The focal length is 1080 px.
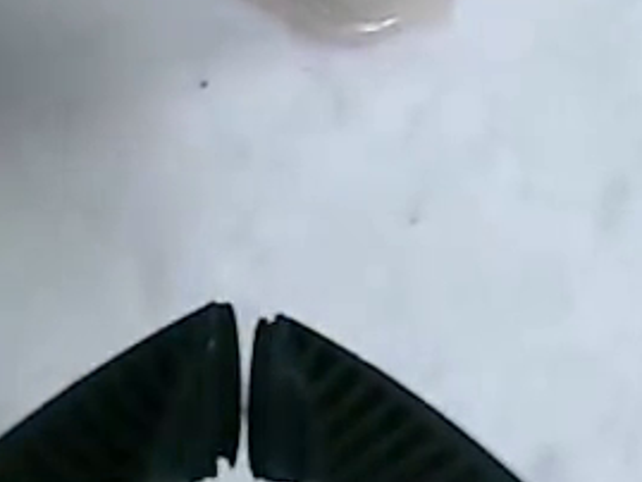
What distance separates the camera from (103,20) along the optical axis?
181mm

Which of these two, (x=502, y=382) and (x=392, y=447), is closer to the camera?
(x=392, y=447)

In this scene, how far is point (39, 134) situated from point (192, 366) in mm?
72

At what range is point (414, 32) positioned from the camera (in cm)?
18.8

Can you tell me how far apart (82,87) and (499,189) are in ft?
0.24

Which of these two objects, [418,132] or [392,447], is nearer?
[392,447]

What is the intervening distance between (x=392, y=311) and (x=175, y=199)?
0.04m

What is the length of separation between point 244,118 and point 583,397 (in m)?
0.07

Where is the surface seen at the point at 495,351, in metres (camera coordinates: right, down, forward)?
(0.030, 0.019, 0.188)

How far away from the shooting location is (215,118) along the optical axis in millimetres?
183

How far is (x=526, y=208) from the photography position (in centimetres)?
18.9

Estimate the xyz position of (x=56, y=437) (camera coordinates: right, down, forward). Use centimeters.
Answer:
(-2.7, 2.0, 10.9)

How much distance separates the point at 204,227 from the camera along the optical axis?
0.18 meters

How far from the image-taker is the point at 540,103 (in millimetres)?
190

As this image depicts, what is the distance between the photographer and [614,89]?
0.19 meters

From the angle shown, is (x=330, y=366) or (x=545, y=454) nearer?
(x=330, y=366)

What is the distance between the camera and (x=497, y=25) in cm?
19.0

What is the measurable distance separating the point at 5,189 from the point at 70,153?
12 millimetres

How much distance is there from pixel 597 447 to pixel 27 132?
0.362 feet

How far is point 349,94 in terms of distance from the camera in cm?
18.6

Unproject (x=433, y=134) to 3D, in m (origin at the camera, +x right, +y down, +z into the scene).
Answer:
(0.019, -0.018, 0.188)
